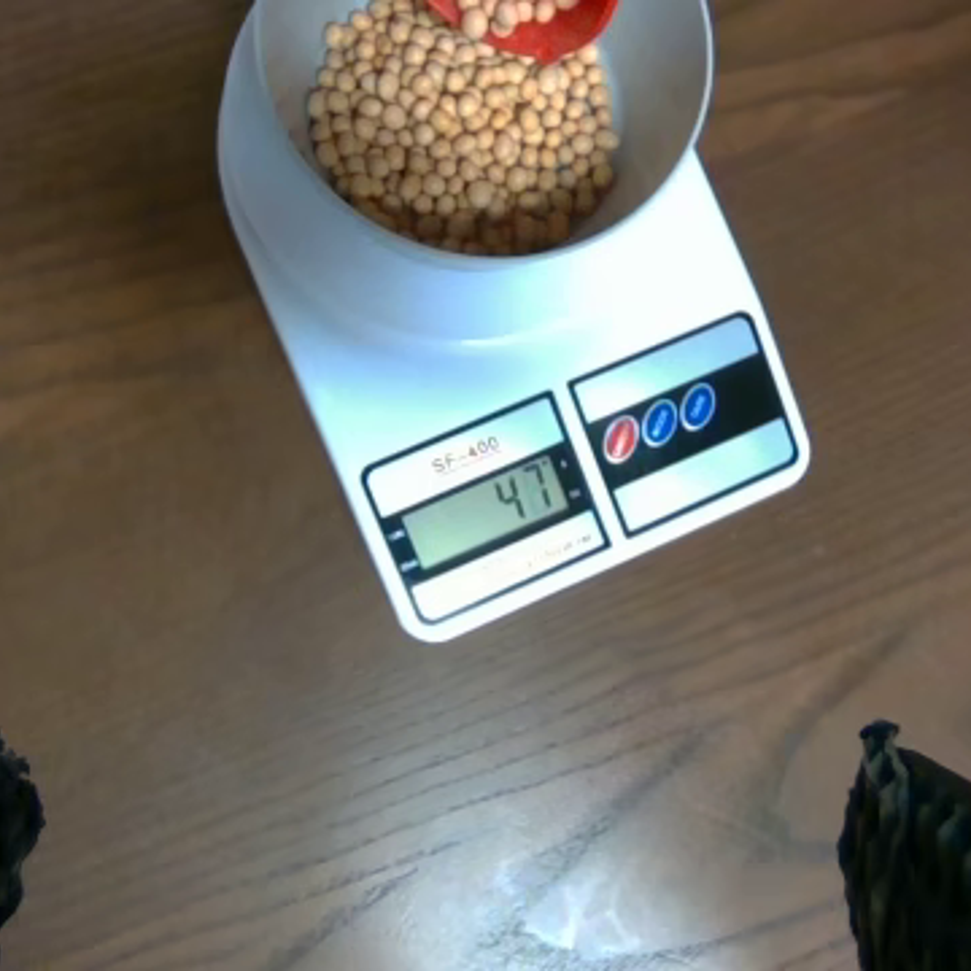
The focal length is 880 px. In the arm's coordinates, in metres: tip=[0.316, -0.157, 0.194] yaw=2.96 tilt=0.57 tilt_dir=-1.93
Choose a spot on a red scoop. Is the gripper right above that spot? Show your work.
Red scoop: at (543, 41)
Going straight down, the gripper lands at: (373, 645)
Offset right in the picture ≈ 0.035 m
Offset up in the picture ≈ 0.158 m
Picture right, in the arm's axes = (cos(yaw), sin(yaw)) = (cos(2.96), sin(2.96)) = (-0.984, 0.181)
Picture up, in the arm's axes = (-sin(yaw), cos(yaw)) = (-0.181, -0.984)
Move = offset right · picture right + offset up · picture up = 0.035 · (-0.984, 0.181) + 0.158 · (-0.181, -0.984) = (-0.063, -0.149) m
Goal = tip + move = (0.316, -0.157) + (-0.063, -0.149) = (0.253, -0.306) m
Distance to move = √((-0.063)² + (-0.149)²) = 0.162 m
Lined up (within 0.02 m)? 0.162 ≥ 0.02, so no
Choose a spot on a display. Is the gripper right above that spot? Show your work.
Display: at (513, 497)
Going straight down, the gripper lands at: (373, 645)
Offset right in the picture ≈ 0.044 m
Offset up in the picture ≈ 0.049 m
Picture right, in the arm's axes = (cos(yaw), sin(yaw)) = (cos(2.96), sin(2.96)) = (-0.984, 0.181)
Picture up, in the arm's axes = (-sin(yaw), cos(yaw)) = (-0.181, -0.984)
Move = offset right · picture right + offset up · picture up = 0.044 · (-0.984, 0.181) + 0.049 · (-0.181, -0.984) = (-0.052, -0.040) m
Goal = tip + move = (0.316, -0.157) + (-0.052, -0.040) = (0.264, -0.197) m
Distance to move = √((-0.052)² + (-0.040)²) = 0.066 m
Lined up (within 0.02 m)? 0.066 ≥ 0.02, so no
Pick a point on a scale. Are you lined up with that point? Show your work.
Scale: at (551, 395)
Going straight down, the gripper lands at: (373, 645)
Offset right in the picture ≈ 0.055 m
Offset up in the picture ≈ 0.082 m
Picture right, in the arm's axes = (cos(yaw), sin(yaw)) = (cos(2.96), sin(2.96)) = (-0.984, 0.181)
Picture up, in the arm's axes = (-sin(yaw), cos(yaw)) = (-0.181, -0.984)
Move = offset right · picture right + offset up · picture up = 0.055 · (-0.984, 0.181) + 0.082 · (-0.181, -0.984) = (-0.069, -0.071) m
Goal = tip + move = (0.316, -0.157) + (-0.069, -0.071) = (0.247, -0.228) m
Distance to move = √((-0.069)² + (-0.071)²) = 0.099 m
Lined up (within 0.02 m)? 0.099 ≥ 0.02, so no
